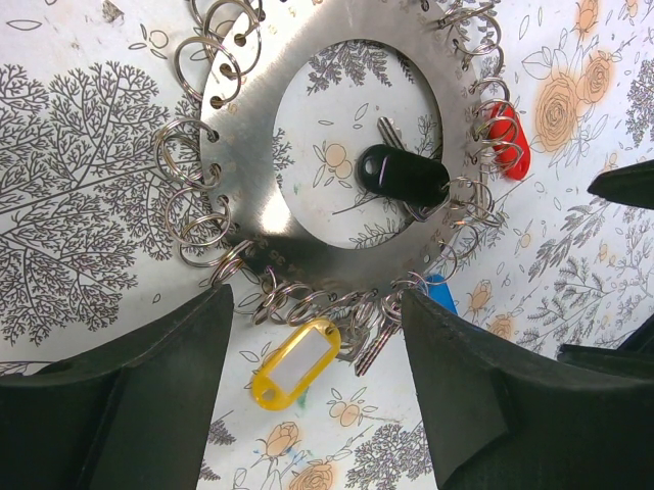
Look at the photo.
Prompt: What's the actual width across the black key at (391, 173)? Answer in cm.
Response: About 2.1 cm.

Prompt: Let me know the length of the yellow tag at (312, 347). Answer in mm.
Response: About 48 mm.

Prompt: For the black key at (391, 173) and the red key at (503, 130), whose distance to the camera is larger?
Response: The red key.

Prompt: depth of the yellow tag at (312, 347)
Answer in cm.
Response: About 18.6 cm.

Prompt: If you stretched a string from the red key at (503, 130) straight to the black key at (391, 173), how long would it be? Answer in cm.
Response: About 7.8 cm.

